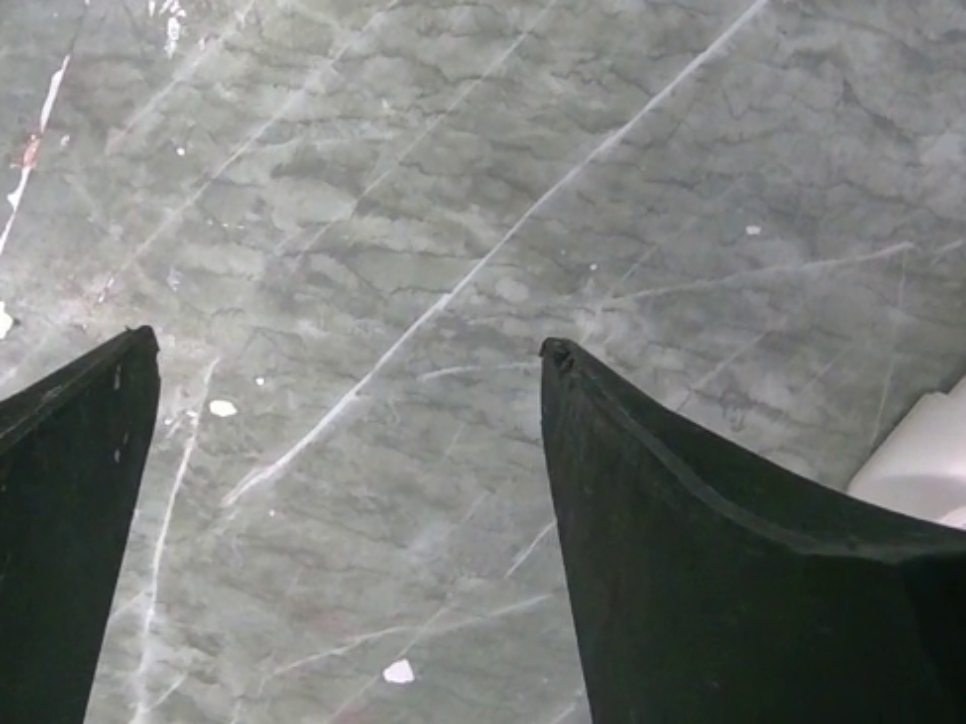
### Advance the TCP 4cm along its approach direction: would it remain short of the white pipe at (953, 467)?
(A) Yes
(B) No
(B)

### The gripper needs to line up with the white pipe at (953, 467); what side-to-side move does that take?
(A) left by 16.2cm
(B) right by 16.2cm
(B)

